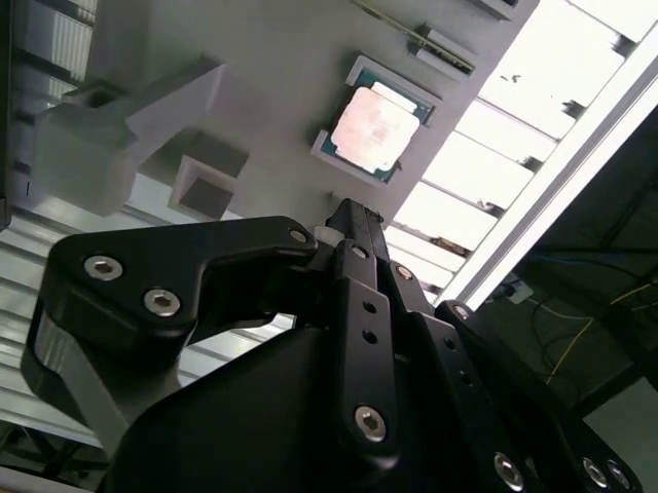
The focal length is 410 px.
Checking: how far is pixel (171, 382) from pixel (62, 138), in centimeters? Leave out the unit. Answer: 9.5
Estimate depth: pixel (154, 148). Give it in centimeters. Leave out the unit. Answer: 18.1
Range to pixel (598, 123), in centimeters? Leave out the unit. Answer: 25.5
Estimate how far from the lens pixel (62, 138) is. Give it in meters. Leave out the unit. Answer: 0.124
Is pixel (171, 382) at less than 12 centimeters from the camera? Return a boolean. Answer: True
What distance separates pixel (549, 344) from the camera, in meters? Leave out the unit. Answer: 1.471
